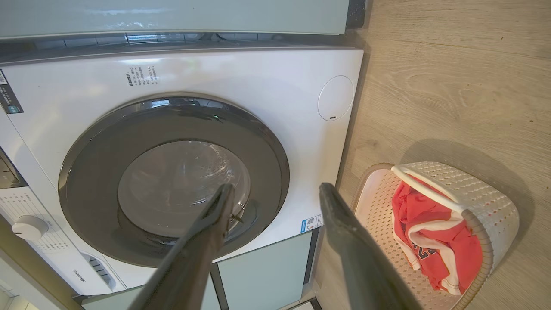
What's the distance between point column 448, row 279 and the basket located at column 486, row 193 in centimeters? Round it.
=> 17 cm
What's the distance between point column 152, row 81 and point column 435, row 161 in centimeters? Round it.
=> 57 cm
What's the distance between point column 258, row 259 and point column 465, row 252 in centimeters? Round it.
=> 62 cm
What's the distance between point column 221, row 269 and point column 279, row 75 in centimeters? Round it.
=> 65 cm
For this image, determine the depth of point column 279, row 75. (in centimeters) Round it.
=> 47 cm
